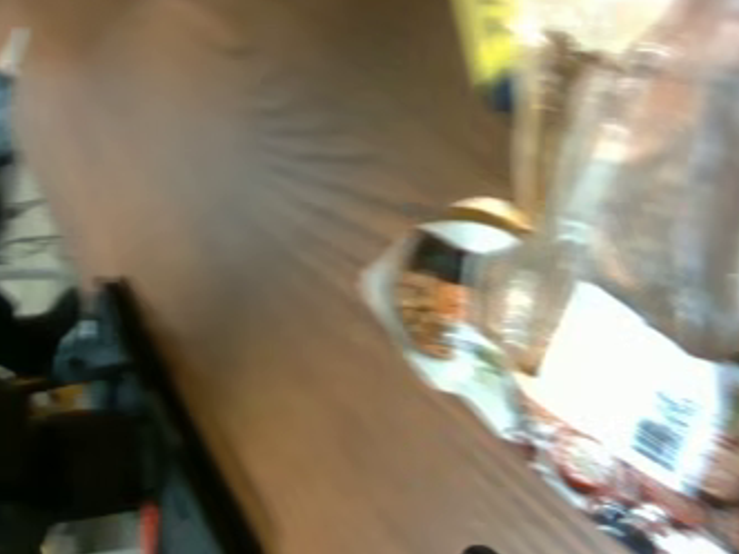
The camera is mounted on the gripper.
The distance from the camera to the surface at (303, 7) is 36.9 cm.
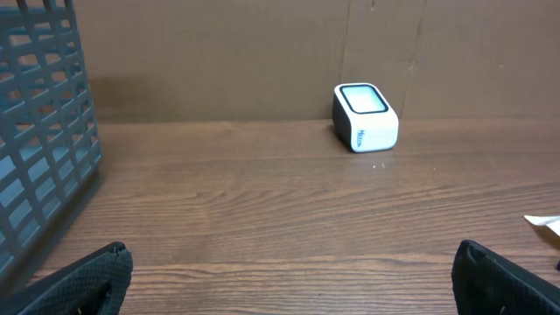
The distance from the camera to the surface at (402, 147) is 51.0 cm.
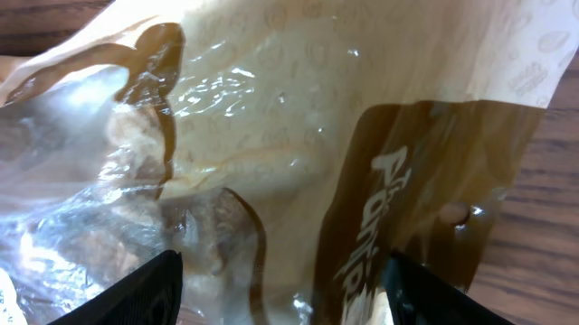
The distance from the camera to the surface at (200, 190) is 9.5 cm.
